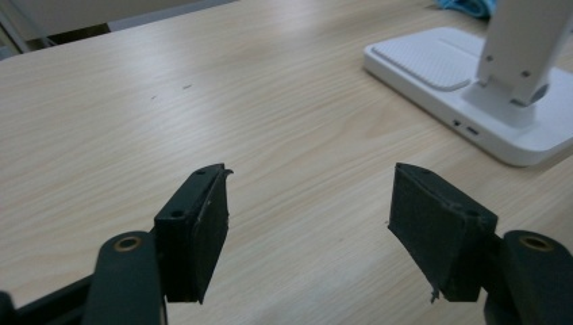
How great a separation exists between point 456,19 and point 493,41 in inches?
8.64

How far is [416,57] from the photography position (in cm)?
26.2

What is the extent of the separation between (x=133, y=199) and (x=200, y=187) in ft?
0.441

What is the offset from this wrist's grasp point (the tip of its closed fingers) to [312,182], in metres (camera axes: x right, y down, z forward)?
(0.008, 0.005, 0.081)

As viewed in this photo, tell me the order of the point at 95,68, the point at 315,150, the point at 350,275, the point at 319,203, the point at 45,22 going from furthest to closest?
the point at 45,22
the point at 95,68
the point at 315,150
the point at 319,203
the point at 350,275

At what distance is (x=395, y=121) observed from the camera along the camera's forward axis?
0.233 meters

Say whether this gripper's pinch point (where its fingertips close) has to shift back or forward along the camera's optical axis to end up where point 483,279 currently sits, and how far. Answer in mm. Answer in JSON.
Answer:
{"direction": "back", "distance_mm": 44}

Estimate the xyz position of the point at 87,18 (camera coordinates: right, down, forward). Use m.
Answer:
(-0.882, -0.641, 1.288)

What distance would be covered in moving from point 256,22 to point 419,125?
27.3 centimetres

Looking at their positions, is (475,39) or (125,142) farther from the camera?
(475,39)

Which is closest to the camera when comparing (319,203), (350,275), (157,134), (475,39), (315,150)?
(350,275)

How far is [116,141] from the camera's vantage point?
235 millimetres

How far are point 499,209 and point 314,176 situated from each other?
0.367ft

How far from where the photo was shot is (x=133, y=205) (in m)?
0.189

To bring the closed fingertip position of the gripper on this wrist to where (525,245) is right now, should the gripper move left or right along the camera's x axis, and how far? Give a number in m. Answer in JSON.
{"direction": "right", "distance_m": 0.041}

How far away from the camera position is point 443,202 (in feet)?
0.242

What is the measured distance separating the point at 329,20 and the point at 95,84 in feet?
0.939

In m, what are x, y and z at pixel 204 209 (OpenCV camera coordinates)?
(-0.021, 0.012, 0.076)

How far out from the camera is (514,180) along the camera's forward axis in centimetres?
18.6

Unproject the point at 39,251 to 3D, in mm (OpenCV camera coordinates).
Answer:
(-143, 51, 169)

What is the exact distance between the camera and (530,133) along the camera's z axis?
0.642 ft

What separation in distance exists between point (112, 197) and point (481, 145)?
25.6 centimetres

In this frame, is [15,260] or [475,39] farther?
[475,39]

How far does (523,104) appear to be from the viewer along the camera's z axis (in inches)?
7.66

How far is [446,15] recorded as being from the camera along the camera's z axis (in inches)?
14.77

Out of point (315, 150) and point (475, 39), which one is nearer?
point (315, 150)

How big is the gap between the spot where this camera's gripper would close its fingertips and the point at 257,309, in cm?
7.3
